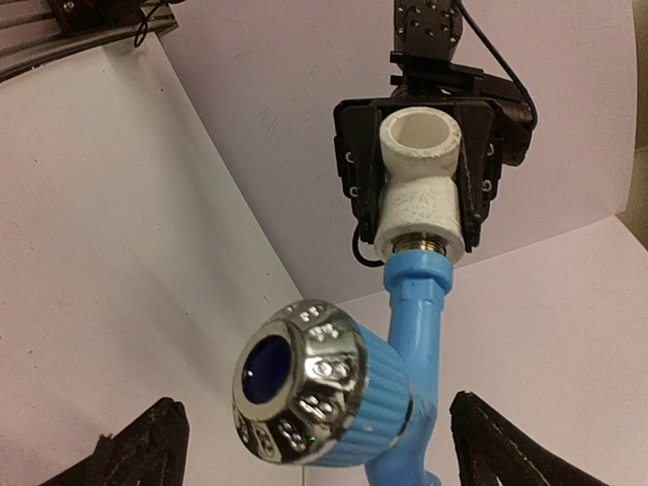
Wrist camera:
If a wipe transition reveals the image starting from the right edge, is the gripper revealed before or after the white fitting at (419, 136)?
after
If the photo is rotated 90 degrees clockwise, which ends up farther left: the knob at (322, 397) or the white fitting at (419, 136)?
the knob
